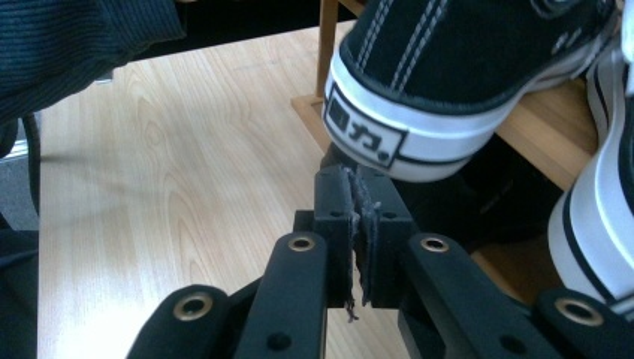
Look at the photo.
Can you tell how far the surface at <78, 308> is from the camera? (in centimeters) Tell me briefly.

The distance between the lens and the surface at <78, 308> is 27.6 cm.

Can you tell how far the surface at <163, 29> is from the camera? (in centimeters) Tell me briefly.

The estimated depth of the surface at <163, 29> from the camera is 22.9 cm.

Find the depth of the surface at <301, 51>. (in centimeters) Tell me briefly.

The surface at <301, 51> sits 55.4 cm from the camera.

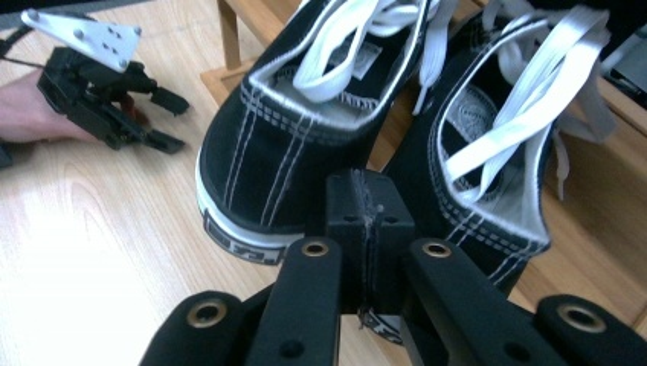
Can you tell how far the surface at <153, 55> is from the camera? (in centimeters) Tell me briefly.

The distance between the lens and the surface at <153, 55> is 46.5 cm.

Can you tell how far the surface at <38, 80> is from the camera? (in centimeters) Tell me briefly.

The estimated depth of the surface at <38, 80> from the camera is 30.4 cm.

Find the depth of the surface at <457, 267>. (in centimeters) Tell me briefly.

The surface at <457, 267> sits 6.7 cm from the camera.

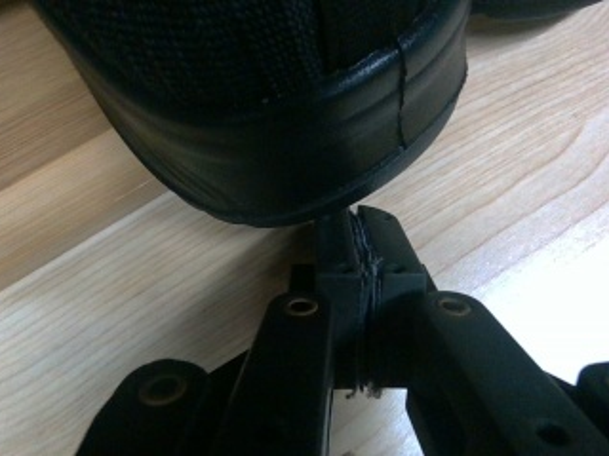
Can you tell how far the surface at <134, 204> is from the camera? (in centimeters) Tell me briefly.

The distance between the lens and the surface at <134, 204> is 11.7 cm.

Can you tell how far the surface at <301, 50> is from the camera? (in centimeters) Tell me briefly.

The estimated depth of the surface at <301, 50> from the camera is 6.4 cm.

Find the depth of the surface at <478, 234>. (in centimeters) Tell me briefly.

The surface at <478, 234> sits 11.6 cm from the camera.

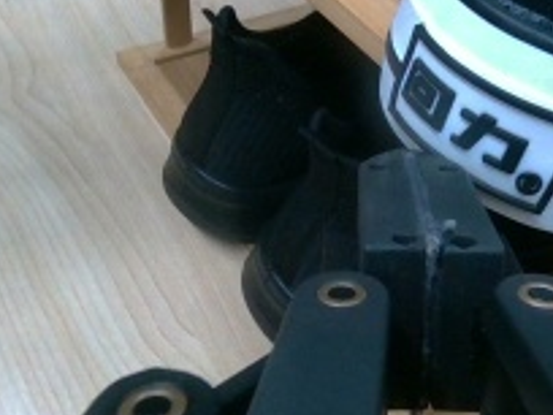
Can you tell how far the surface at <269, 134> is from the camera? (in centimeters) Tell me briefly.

The distance between the lens and the surface at <269, 134> is 29.5 cm.

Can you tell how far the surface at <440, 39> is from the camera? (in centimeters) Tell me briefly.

The estimated depth of the surface at <440, 39> from the camera is 12.1 cm.

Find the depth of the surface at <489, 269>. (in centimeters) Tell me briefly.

The surface at <489, 269> sits 7.7 cm from the camera.

